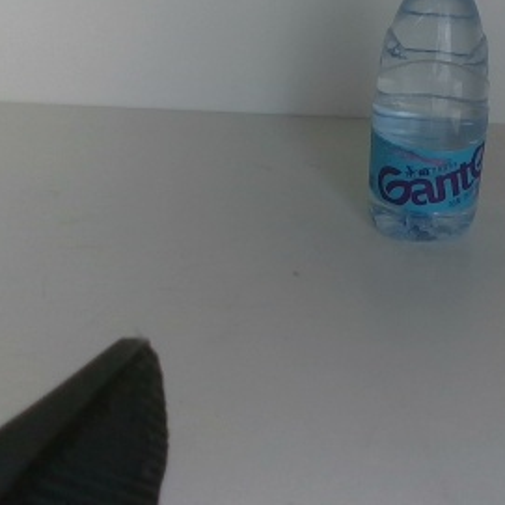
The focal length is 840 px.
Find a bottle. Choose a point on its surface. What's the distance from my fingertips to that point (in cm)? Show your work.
Where the fingertips would meet: at (426, 392), depth ~ 11.9 cm
Bottle: at (431, 82), depth ~ 46.9 cm
Ahead = object depth - fingertip depth = 46.9 - 11.9 = 35.0 cm
Right of the fingertips ~ 2.2 cm
Down from the fingertips ~ -7.9 cm
Distance = sqrt(ahead**2 + right**2 + down**2) = sqrt(35.0**2 + 2.2**2 + (-7.9)**2) = 35.9 cm
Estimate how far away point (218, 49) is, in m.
0.63
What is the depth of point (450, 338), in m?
0.43
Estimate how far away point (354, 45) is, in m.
0.64
